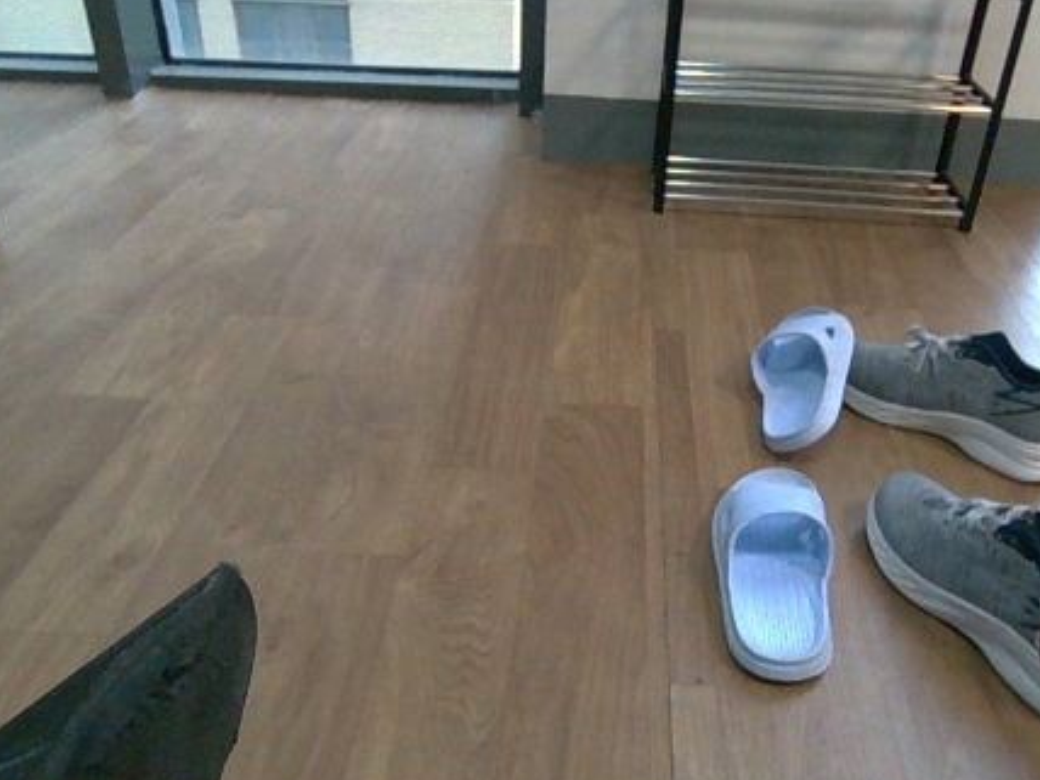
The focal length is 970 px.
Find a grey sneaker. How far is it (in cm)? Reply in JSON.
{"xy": [968, 390], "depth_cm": 95.0}
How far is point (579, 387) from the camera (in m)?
1.065
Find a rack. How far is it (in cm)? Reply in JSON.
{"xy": [907, 195], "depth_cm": 156.7}
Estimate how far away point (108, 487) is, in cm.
91.9
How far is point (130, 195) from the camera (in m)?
1.549
